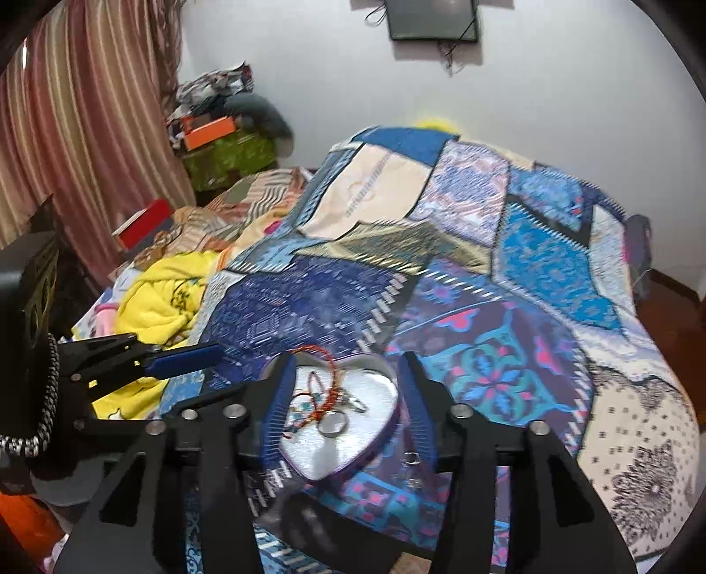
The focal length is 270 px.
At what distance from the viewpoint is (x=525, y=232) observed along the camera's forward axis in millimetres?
423

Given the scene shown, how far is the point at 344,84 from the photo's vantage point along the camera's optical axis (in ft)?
3.65

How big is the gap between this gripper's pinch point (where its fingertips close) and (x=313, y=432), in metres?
0.07

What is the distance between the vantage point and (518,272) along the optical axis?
1.094 feet

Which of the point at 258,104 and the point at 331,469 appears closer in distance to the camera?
the point at 331,469

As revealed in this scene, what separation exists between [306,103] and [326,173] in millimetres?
1120

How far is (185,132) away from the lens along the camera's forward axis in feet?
3.87

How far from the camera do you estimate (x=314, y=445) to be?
6.18 inches

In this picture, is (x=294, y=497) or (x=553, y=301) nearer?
(x=294, y=497)

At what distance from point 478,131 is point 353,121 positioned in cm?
65.5

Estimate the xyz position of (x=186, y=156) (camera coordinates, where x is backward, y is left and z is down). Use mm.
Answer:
(-1280, 934, -803)

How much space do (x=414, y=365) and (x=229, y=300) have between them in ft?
0.86

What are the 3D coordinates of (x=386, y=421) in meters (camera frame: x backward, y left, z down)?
(-0.158, -0.027, 0.082)

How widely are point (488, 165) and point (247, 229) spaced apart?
55.6 centimetres

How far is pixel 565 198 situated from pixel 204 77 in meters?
1.78

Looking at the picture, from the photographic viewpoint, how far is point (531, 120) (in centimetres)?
81.8

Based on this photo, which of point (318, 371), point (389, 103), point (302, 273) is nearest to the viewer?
point (318, 371)

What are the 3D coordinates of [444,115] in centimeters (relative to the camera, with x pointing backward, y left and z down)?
(-102.9, -47.5, -83.2)

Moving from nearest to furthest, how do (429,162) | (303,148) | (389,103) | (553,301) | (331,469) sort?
(331,469) < (553,301) < (429,162) < (389,103) < (303,148)

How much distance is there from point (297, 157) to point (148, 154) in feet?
3.27

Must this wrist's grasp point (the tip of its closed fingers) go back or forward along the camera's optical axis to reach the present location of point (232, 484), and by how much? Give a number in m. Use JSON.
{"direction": "back", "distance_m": 0.079}

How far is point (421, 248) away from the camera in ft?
1.01

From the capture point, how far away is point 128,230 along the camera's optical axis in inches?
33.35

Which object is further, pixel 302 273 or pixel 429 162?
pixel 429 162

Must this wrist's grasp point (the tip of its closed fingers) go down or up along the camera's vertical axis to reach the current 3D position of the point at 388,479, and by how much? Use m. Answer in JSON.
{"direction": "down", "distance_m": 0.094}

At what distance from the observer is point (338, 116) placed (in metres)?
1.27

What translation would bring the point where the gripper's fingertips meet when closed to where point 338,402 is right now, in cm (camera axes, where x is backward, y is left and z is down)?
(-4.4, 0.5, 3.8)
